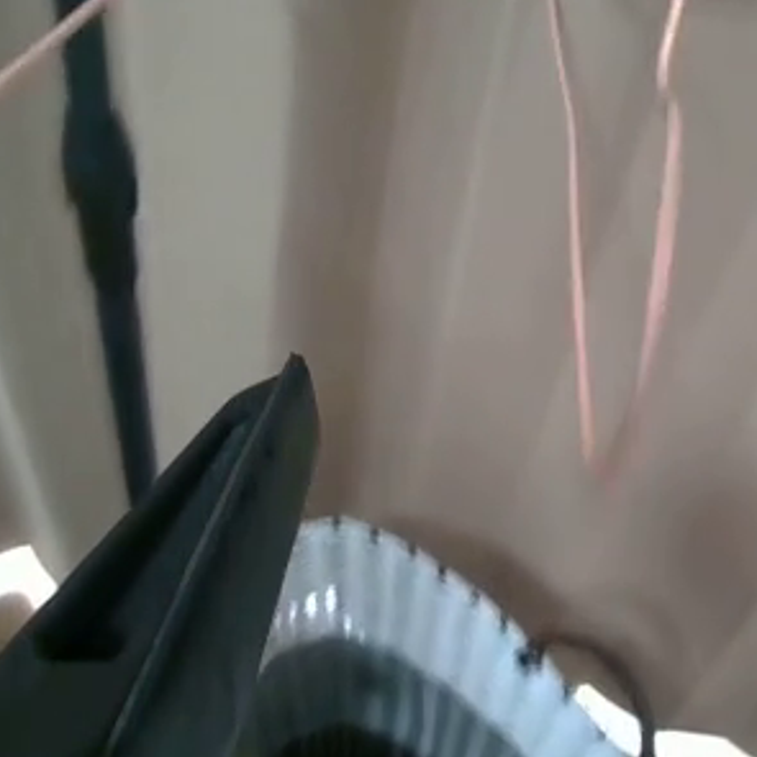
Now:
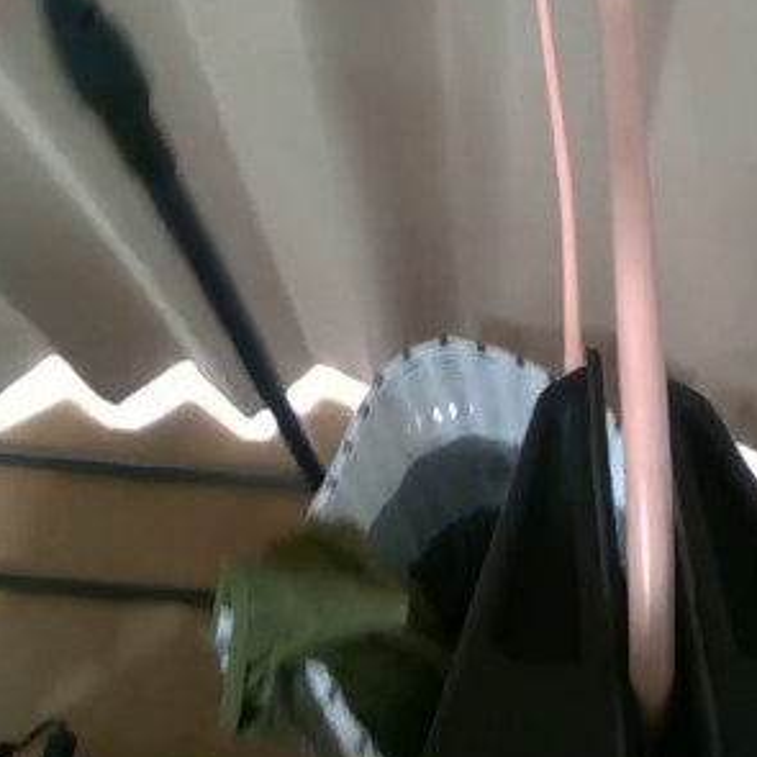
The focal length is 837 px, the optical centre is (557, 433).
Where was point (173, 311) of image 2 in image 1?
[36, 488]
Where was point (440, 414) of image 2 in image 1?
[314, 605]
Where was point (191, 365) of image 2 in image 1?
[30, 551]
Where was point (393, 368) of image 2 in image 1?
hidden
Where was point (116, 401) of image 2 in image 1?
out of view
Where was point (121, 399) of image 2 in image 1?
out of view
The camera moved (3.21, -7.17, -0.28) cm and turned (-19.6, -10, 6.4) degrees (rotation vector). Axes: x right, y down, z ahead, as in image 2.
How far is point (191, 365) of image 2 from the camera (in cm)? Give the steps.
Same point in image 1: (30, 551)
Lens distortion: small
Without the rotation = (30, 551) rotated by (19.6, 10, -6.4) degrees = (215, 310)
Shift in y = 310 - 365 = -55 px
Pixels from centre = 310 - 433 = -123 px
Depth = (focal length · move down - pixels from centre · move ahead) / shift = (837 · (-7.17) - (-123) · (-0.28)) / (-55) = (-6001.29 - 34.44) / (-55) = -6035.73 / (-55) = 109.7 cm
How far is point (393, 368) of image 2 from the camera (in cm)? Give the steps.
Same point in image 1: hidden, so can't triangulate
Depth by eye ≈ 76.4 cm
